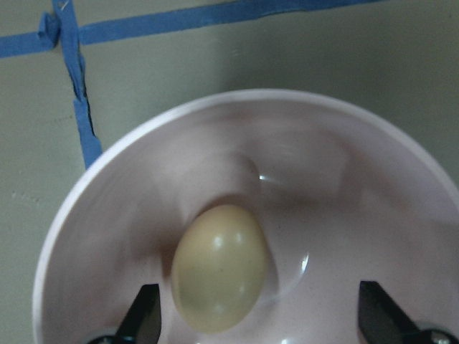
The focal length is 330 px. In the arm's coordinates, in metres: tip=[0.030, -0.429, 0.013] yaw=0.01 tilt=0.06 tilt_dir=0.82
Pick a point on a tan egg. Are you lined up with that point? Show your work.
Tan egg: pixel (219, 265)
Going straight down, the gripper lands at: (257, 292)
Error right in the picture: about -0.018 m
Error up in the picture: about 0.018 m
Picture right, in the arm's axes = (cos(yaw), sin(yaw)) = (cos(0.01), sin(0.01)) = (1.000, 0.010)
Picture up, in the arm's axes = (-sin(yaw), cos(yaw)) = (-0.010, 1.000)
Move = error right * picture right + error up * picture up = -0.018 * (1.000, 0.010) + 0.018 * (-0.010, 1.000) = (-0.018, 0.018) m
New position = tip + move = (0.030, -0.429) + (-0.018, 0.018) = (0.012, -0.411) m
Length of the move = sqrt((-0.018)^2 + 0.018^2) = 0.025 m
Lined up (within 0.02 m)? 0.025 >= 0.02, so no
